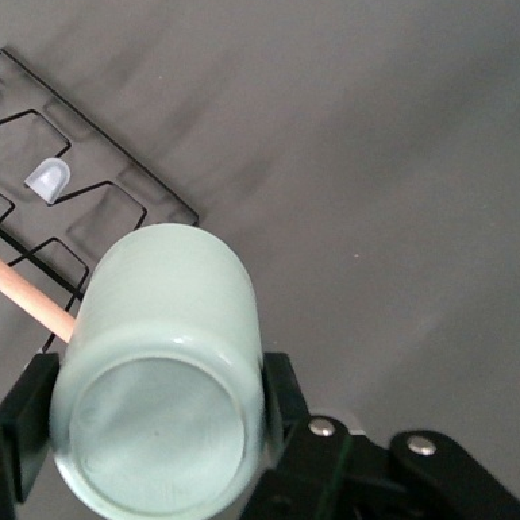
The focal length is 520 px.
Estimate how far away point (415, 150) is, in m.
0.456
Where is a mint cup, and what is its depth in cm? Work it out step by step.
Pixel: (158, 404)
Edges: (60, 373), (260, 373)
Size in pixels = 260 - 60 = 200 px
True size ≈ 5.0 cm
Distance from the camera = focal length * true size / size in pixels = 520 * 5.0 / 200 = 13.0 cm
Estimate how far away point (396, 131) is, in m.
0.452
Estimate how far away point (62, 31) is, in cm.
43.0
